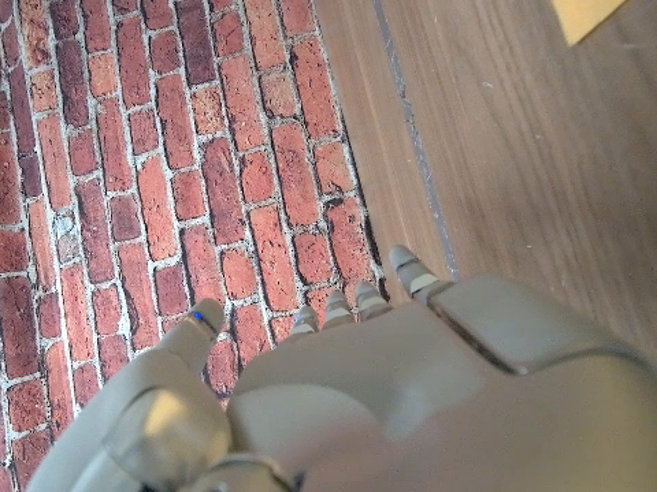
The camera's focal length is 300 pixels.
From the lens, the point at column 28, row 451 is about 51.0 cm away.
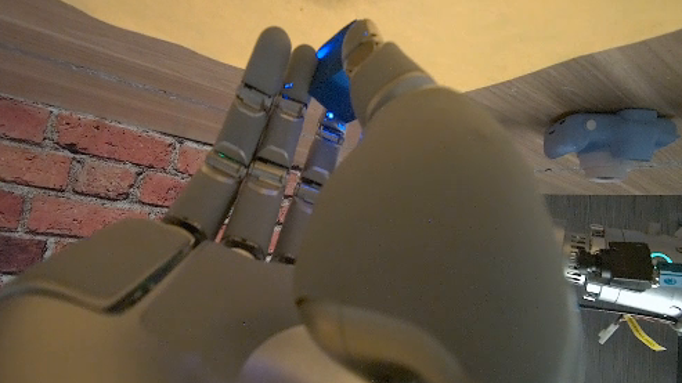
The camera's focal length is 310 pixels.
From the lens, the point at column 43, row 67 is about 33.2 cm away.
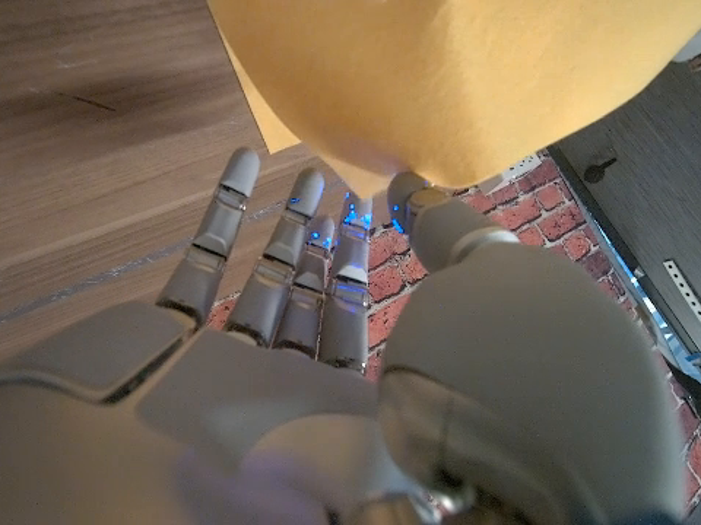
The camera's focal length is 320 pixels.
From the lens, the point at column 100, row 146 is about 19.1 cm away.
